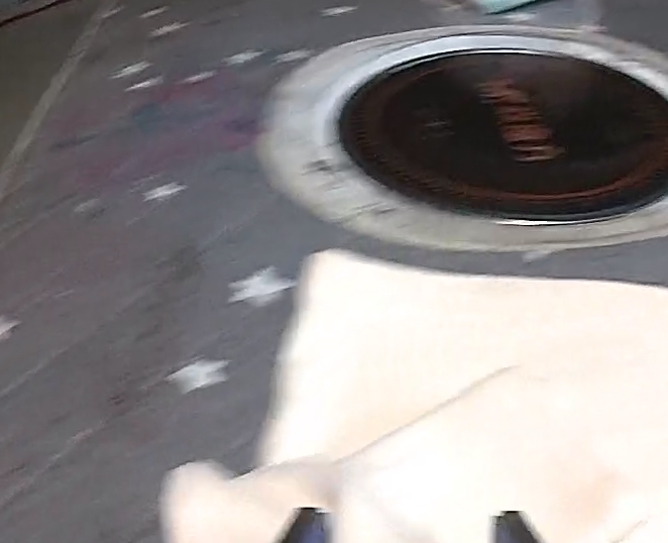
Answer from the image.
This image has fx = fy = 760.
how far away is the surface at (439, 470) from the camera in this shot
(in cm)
Around 23.8 cm
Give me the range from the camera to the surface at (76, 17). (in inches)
Around 113.1 in
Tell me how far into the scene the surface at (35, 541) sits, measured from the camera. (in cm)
Around 25.2 cm
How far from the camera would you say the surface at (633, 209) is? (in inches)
Around 15.0 in
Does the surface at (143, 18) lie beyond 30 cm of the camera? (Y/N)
Y
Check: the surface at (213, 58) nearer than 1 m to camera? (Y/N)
Y
